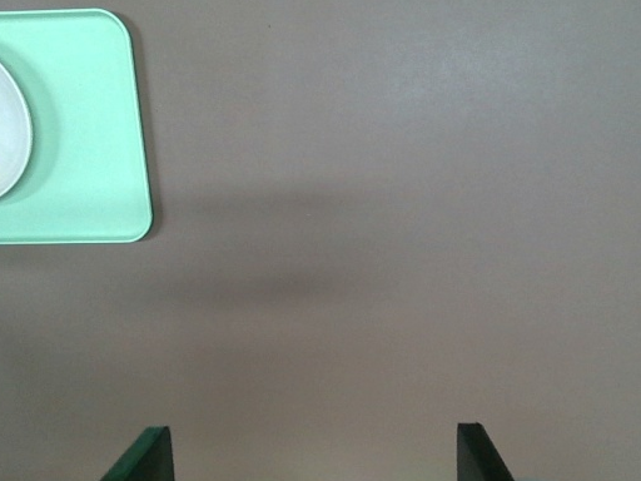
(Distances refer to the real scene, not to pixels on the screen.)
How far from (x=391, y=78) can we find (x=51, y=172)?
0.423 m

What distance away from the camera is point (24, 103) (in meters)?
0.584

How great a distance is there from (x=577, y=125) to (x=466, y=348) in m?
0.296

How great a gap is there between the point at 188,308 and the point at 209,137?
0.219 m

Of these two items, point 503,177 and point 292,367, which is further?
point 292,367

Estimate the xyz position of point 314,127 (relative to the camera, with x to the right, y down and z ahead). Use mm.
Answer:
(-6, -130, 564)

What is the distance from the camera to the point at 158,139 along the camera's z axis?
0.587 metres

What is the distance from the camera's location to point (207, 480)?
0.690 m

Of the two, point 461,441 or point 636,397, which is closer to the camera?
point 461,441

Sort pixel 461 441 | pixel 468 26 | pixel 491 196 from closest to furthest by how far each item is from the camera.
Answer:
pixel 461 441
pixel 468 26
pixel 491 196

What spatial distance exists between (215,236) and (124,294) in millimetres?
149

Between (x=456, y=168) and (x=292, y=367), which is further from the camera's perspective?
(x=292, y=367)

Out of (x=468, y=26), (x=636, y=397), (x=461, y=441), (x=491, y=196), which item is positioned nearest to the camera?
(x=461, y=441)

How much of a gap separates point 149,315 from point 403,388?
346 millimetres

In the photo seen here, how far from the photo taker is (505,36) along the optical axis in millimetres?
520

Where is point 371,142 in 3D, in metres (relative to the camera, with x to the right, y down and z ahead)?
(0.059, -0.113, 0.561)

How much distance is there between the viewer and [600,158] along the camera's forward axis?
21.13 inches

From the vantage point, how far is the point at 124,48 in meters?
0.563

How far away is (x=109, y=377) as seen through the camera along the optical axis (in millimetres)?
668

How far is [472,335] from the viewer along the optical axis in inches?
23.62

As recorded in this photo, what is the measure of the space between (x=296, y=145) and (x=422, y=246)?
192 millimetres

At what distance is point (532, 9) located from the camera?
1.677ft

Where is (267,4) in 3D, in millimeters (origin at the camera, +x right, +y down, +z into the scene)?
(-58, -258, 540)
